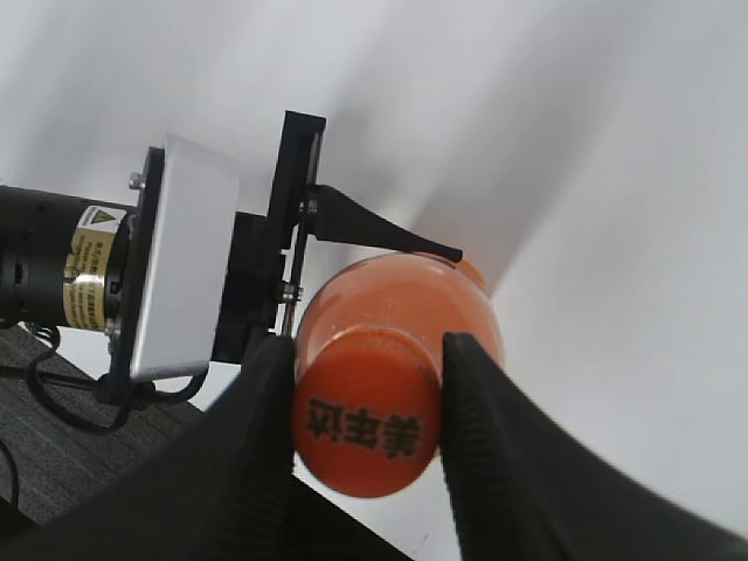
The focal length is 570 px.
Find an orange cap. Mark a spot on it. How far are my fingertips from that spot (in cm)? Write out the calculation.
Where the fingertips would meet: pixel (371, 379), depth ≈ 12.1 cm
Orange cap: pixel (367, 402), depth ≈ 10.3 cm
Ahead = object depth - fingertip depth = 10.3 - 12.1 = -1.8 cm
Right of the fingertips ≈ 0.0 cm
Down from the fingertips ≈ 0.1 cm
Distance = √(ahead² + right² + down²) = √((-1.8)² + 0.0² + 0.1²) = 1.8 cm
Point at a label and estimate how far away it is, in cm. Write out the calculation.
Position in the image: (99, 222)
Opposite edges: (79, 327), (101, 207)
Span in the image = √((101 - 79)² + (327 - 207)²) = 122 px
True span ≈ 4.9 cm
Depth = focal length × true span / span in the image = 570 × 4.9 / 122 = 22.9 cm
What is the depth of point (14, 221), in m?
0.22
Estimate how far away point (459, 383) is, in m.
0.10
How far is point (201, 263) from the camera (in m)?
0.17
